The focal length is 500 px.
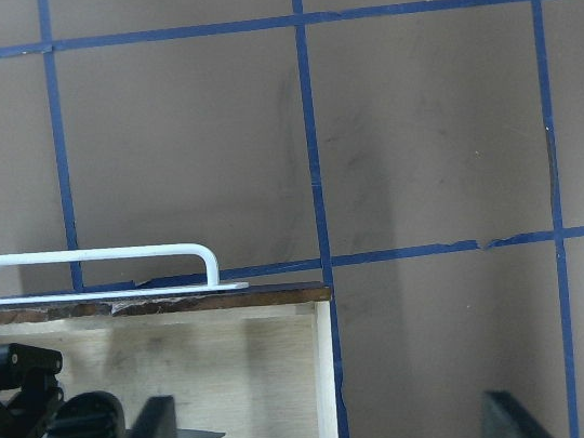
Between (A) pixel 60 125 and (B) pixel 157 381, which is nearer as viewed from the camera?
(B) pixel 157 381

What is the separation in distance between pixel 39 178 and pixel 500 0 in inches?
19.24

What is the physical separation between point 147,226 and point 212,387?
183mm

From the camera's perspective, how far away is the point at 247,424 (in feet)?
1.254

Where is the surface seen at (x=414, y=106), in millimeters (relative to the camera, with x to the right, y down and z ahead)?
(123, -113, 499)

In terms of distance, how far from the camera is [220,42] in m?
0.488

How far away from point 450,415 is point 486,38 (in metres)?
0.385

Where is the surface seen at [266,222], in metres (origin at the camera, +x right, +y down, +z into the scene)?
(-0.025, 0.003, 0.498)

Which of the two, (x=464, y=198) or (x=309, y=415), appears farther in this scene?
(x=464, y=198)

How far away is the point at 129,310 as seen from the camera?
1.038 ft

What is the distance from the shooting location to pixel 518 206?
0.509 m

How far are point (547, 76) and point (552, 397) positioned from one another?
1.085ft

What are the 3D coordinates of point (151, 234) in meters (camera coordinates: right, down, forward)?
(-0.138, 0.015, 0.493)

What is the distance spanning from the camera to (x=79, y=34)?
0.482 m

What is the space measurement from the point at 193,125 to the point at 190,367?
0.232 metres

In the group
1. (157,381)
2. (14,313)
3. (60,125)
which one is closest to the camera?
(14,313)

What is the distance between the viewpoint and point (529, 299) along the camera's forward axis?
514 mm

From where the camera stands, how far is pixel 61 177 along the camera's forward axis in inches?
19.18

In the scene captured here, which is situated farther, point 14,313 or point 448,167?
point 448,167

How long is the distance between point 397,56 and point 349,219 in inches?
6.62

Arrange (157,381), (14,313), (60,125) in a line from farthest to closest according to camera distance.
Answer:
(60,125) > (157,381) > (14,313)

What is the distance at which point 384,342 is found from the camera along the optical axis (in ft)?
1.668

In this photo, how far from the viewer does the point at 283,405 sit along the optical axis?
384mm
